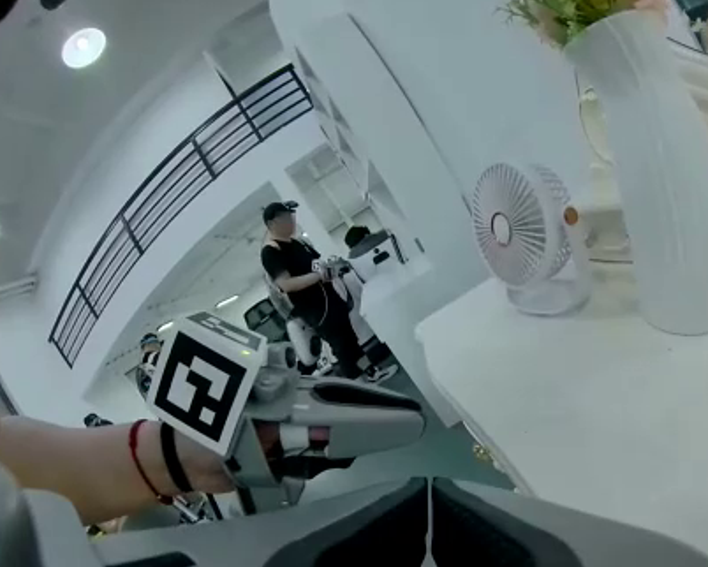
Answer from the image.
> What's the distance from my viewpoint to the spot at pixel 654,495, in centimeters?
5 cm
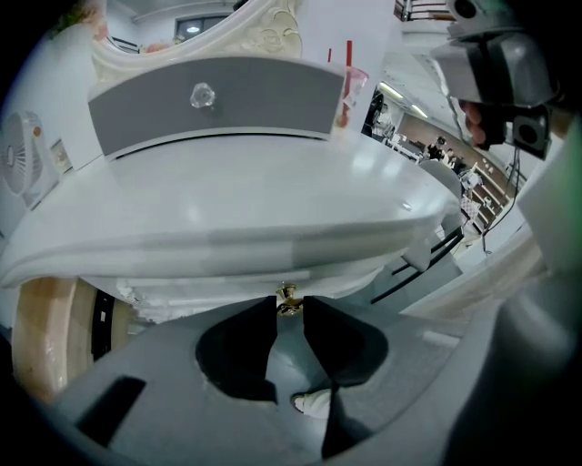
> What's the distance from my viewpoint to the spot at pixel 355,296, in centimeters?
77 cm
